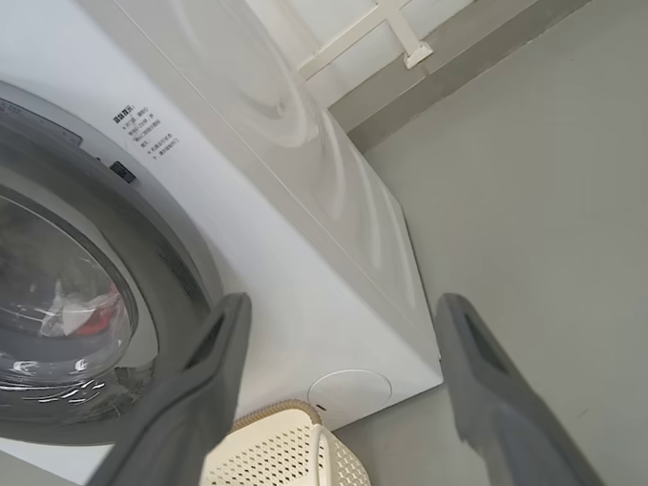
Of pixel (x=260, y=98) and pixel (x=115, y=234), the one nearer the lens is pixel (x=115, y=234).
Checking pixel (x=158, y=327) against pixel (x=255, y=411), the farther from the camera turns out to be pixel (x=255, y=411).
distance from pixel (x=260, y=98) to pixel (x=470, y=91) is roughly sixty-five centimetres
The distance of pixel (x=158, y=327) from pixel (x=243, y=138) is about twenty centimetres.
